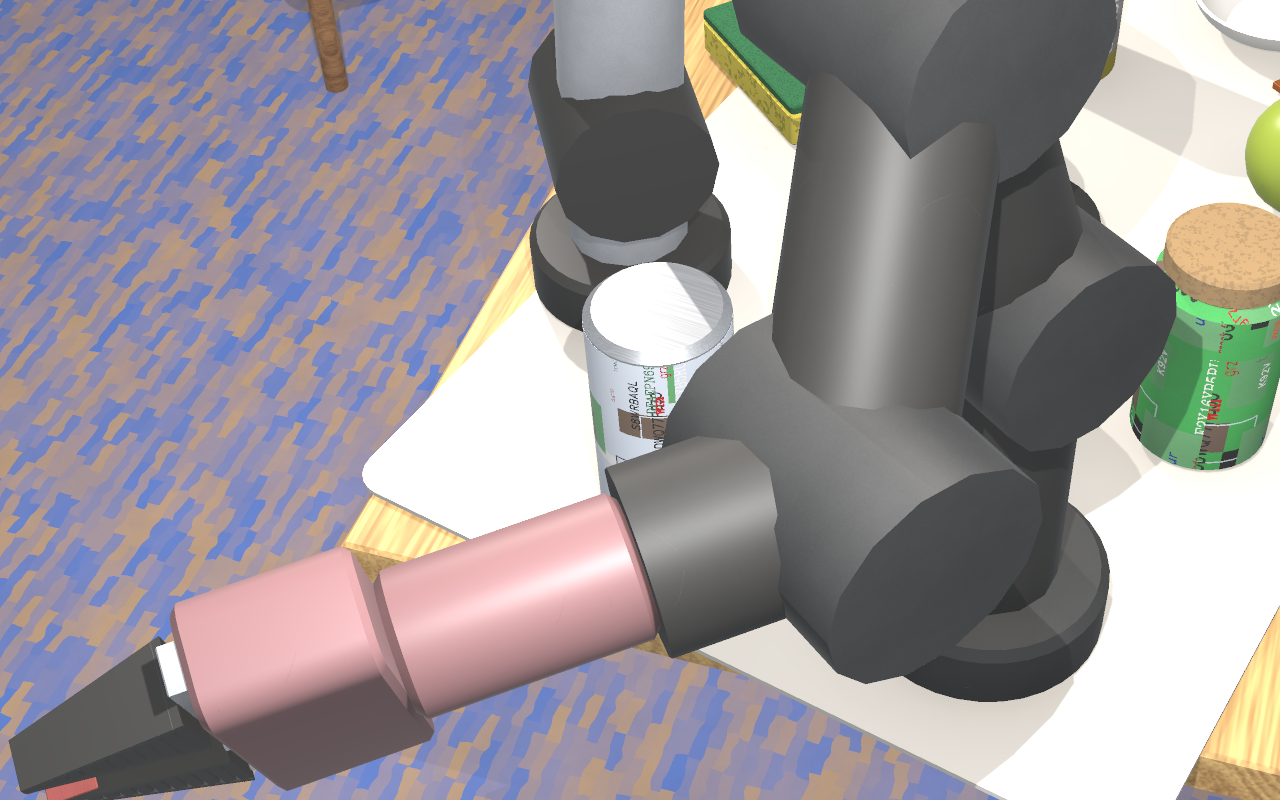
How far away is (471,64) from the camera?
7.796 ft

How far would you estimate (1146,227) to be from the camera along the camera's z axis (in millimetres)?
1043

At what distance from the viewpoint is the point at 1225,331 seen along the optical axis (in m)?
0.848

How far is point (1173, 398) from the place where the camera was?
888 millimetres

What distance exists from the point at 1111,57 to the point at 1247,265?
0.325 metres

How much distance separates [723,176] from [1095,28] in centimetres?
51.3

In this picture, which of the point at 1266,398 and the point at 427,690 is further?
the point at 1266,398

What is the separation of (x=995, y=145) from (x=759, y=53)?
548 mm

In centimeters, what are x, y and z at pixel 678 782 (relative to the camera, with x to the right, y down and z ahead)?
(3.2, 32.2, 163.0)

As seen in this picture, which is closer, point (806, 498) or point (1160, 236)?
point (806, 498)

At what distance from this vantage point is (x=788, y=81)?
1107mm

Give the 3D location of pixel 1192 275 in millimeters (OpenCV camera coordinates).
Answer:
(240, -54, 841)

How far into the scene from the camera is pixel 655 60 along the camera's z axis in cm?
90.9

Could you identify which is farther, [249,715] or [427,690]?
[427,690]

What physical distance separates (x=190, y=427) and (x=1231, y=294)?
4.374ft

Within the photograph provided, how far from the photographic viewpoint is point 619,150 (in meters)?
0.923

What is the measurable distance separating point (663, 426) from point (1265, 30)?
53.0 centimetres

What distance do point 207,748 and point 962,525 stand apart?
0.768 feet

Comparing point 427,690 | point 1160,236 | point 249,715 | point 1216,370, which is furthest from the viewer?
point 1160,236

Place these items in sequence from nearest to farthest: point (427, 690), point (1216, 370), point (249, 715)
point (249, 715) < point (427, 690) < point (1216, 370)

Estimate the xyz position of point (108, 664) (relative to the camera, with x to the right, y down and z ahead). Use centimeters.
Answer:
(-48.2, 24.0, 175.4)

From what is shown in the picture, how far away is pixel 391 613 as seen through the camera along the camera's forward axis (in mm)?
577

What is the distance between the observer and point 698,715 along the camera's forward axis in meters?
1.677
